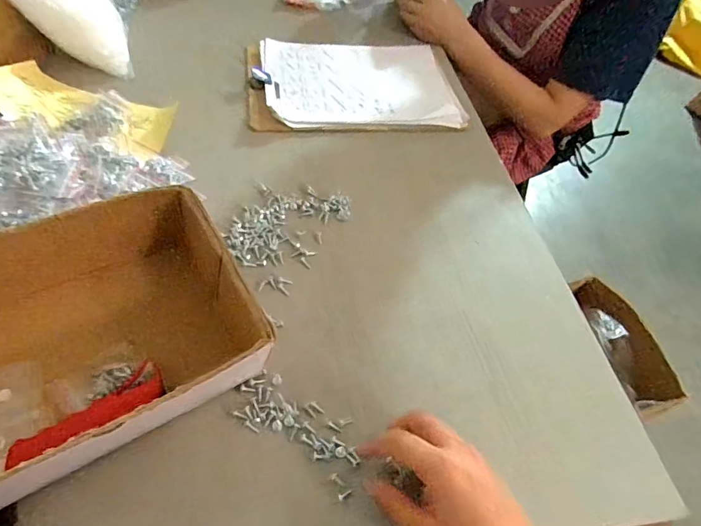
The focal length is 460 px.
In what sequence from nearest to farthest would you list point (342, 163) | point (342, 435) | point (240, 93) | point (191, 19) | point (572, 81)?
point (342, 435) → point (342, 163) → point (240, 93) → point (191, 19) → point (572, 81)

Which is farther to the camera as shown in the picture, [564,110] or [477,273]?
[564,110]

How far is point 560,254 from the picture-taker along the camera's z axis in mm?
2081

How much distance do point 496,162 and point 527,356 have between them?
295 mm

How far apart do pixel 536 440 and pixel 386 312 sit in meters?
0.175

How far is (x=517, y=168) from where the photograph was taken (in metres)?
1.031

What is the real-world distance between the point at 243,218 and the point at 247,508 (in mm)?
299

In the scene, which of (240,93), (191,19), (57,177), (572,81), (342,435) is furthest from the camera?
(572,81)

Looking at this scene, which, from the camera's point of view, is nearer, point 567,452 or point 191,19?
point 567,452

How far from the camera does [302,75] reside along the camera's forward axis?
0.717 meters

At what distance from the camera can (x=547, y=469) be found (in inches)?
16.06

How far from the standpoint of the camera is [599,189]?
6.418 feet

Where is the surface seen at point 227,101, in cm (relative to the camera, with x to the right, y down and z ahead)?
(-18.0, -23.4, 65.6)

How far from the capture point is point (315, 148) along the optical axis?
58.7cm

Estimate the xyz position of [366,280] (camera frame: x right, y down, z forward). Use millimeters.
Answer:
(17, 19, 486)

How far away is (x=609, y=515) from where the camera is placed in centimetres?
39.5

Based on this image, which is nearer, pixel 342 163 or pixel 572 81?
pixel 342 163

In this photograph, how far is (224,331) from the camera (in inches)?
15.40

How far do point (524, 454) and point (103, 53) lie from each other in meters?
0.727

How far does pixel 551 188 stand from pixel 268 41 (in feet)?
5.264

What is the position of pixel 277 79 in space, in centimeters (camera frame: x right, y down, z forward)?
(-11.5, -28.4, 70.2)

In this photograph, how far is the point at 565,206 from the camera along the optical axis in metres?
2.015

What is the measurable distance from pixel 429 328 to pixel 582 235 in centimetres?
181.3
